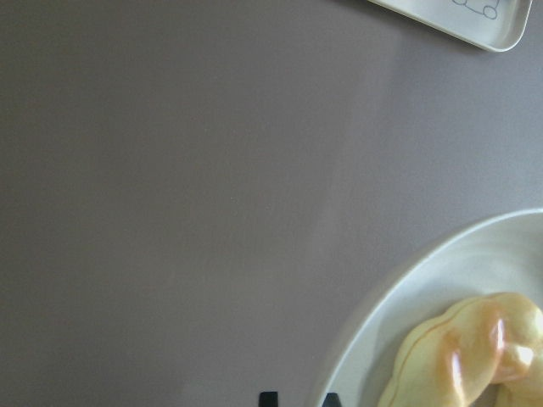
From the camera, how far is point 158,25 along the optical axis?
325 mm

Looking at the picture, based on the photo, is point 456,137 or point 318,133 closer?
point 318,133

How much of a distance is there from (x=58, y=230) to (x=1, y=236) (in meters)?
0.04

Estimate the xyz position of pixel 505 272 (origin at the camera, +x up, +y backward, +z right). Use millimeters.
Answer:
(-32, -188, 111)

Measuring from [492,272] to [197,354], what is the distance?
27.4cm

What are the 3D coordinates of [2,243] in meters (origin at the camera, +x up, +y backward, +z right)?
(-0.030, -0.314, -0.215)

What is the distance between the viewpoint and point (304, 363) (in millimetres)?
399

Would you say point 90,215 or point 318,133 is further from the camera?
point 318,133

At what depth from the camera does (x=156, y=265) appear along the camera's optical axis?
1.144ft

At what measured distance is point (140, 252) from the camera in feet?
1.13

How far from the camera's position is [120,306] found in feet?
1.13

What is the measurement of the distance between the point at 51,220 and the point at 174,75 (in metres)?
0.16

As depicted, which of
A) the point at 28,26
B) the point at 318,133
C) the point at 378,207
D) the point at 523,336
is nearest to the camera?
the point at 523,336

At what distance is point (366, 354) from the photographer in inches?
6.79

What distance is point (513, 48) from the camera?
16.64 inches

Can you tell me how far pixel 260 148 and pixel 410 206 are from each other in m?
0.17

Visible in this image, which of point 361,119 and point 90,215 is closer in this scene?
point 90,215

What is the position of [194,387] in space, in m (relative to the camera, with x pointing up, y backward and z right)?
(-0.172, -0.371, -0.073)

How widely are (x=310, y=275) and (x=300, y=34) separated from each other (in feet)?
0.74

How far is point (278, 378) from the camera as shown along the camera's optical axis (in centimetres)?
39.3

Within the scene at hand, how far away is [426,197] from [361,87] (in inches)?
5.29

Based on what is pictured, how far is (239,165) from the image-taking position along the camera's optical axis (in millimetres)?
358

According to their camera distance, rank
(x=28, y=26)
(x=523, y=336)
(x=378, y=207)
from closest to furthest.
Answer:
(x=523, y=336)
(x=28, y=26)
(x=378, y=207)
